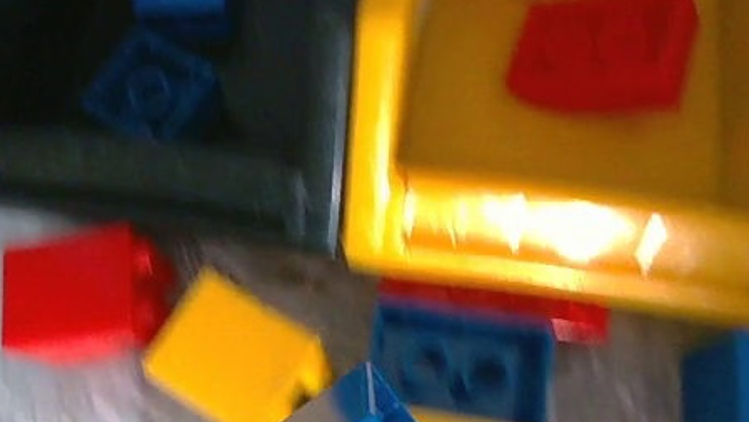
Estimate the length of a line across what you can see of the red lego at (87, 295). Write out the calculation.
Physical span ≈ 5.0 cm
Edge pixels: (4, 314), (174, 276)
Apparent span = √((174 - 4)² + (314 - 276)²) = 174 px
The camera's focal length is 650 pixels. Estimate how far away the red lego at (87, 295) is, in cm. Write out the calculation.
Depth = focal length · physical span / apparent span = 650 · 5.0 / 174 = 18.7 cm
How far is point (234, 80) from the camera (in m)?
0.23
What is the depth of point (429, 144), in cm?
21.3
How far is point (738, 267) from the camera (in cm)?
15.8
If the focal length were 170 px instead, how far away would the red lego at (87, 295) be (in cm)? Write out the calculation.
Depth = focal length · physical span / apparent span = 170 · 5.0 / 174 = 4.9 cm
